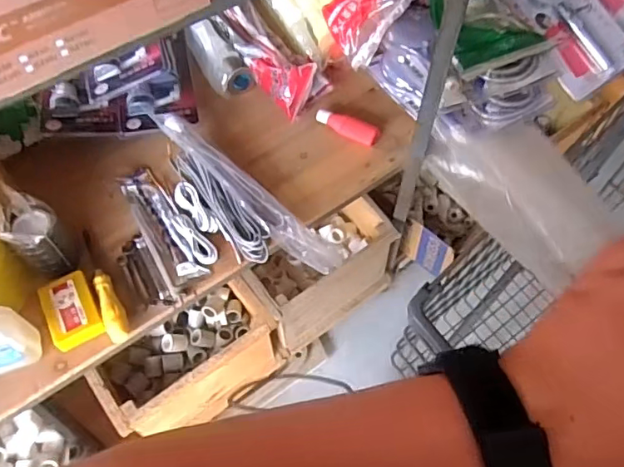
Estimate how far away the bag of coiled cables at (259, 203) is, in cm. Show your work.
Edge pixels: (150, 114), (334, 269)
Actual span ≈ 37.7 cm
Apparent span = √((334 - 150)² + (269 - 114)²) = 241 px
Focal length ≈ 540 px
Distance from the camera = focal length × actual span / apparent span = 540 × 37.7 / 241 = 84.5 cm
